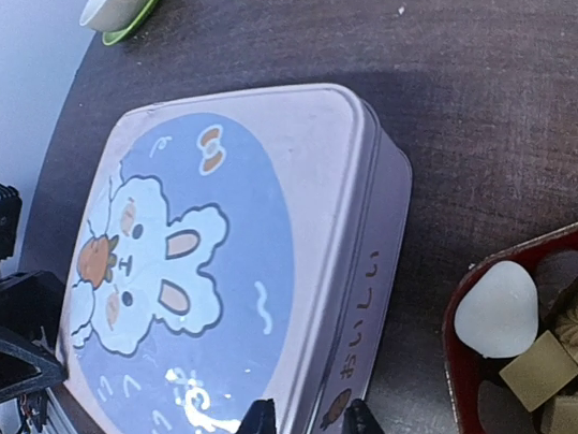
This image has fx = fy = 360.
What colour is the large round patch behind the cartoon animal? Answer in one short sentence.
The round patch is blue.
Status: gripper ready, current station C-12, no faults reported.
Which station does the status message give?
Station C-12
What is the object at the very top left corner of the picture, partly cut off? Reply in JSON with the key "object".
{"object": "white cup-like item on a green saucer or plate"}
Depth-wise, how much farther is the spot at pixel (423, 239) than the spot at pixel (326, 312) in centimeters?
Just about 5 cm.
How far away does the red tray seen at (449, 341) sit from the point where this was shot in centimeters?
Looks like 12 cm.
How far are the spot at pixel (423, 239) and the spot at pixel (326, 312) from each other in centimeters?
I'd say 7 cm.
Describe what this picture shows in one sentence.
A robot gripper is at a pale lunch-box-like container with a cartoon rabbit on its lid, on a dark wooden surface beside a red-edged container of small white and tan pieces.
